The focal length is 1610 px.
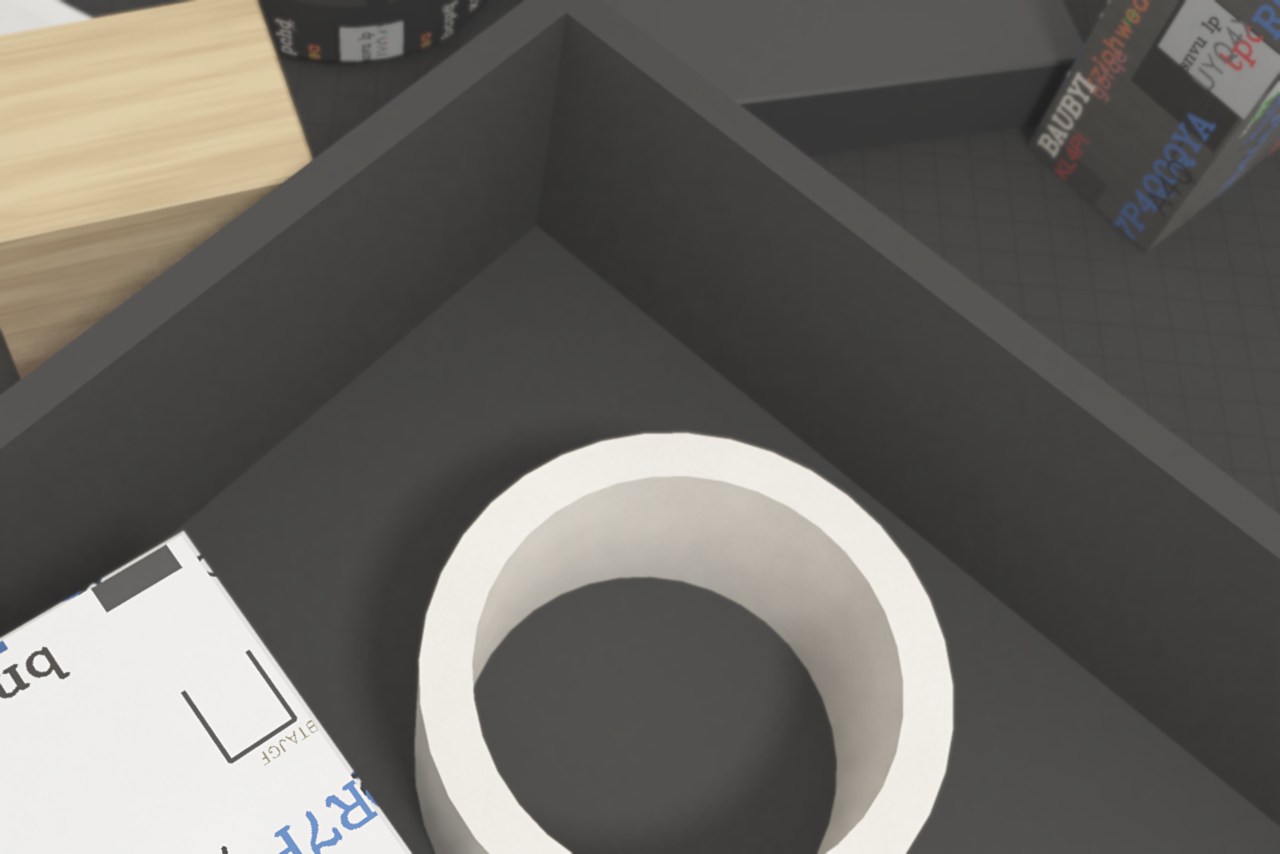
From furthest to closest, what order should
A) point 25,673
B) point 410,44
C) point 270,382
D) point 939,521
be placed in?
1. point 410,44
2. point 939,521
3. point 270,382
4. point 25,673

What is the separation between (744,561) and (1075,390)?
2.93 inches

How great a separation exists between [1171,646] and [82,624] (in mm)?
204

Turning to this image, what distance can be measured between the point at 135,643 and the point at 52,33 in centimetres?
13.9

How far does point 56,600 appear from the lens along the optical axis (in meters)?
0.31

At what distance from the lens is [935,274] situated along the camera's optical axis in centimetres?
29.8

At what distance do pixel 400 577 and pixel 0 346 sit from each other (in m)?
0.10

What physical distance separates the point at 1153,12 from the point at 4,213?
0.25 m

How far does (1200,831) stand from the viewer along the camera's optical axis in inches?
12.99

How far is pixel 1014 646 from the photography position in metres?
0.34

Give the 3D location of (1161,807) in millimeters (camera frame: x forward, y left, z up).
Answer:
(331, -107, -78)

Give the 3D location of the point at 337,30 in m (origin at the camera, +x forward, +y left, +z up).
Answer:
(0.380, 0.071, 0.094)

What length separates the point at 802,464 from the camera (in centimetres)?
35.8

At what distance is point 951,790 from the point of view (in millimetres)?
327

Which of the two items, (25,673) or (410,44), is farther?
(410,44)

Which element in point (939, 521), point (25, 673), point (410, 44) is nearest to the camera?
point (25, 673)

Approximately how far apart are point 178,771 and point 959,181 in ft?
0.83

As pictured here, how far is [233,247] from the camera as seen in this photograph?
279 mm

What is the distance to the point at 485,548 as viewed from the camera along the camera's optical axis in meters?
0.28

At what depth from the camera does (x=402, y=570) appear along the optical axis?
33.3 cm

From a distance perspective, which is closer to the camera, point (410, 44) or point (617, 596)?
point (617, 596)

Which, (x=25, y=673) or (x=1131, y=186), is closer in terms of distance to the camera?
(x=25, y=673)

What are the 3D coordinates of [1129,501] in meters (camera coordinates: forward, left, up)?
(0.297, -0.090, -0.014)
